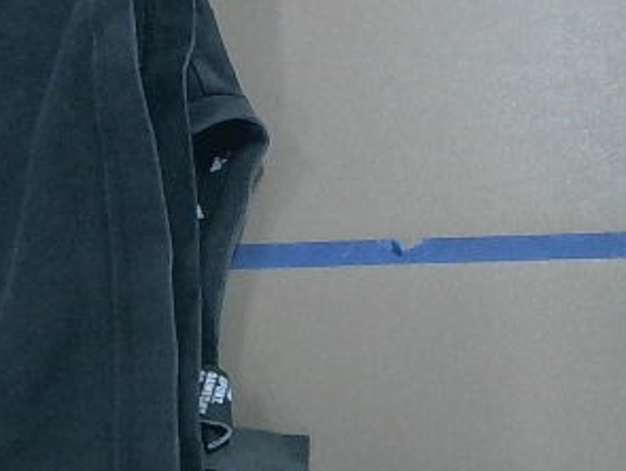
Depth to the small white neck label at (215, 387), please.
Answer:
33cm.
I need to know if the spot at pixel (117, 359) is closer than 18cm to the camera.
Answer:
No.
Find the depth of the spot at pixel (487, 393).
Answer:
34cm.
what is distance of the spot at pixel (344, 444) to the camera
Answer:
33cm.
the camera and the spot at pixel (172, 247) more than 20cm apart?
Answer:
Yes.
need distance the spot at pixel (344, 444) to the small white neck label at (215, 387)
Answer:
5cm.
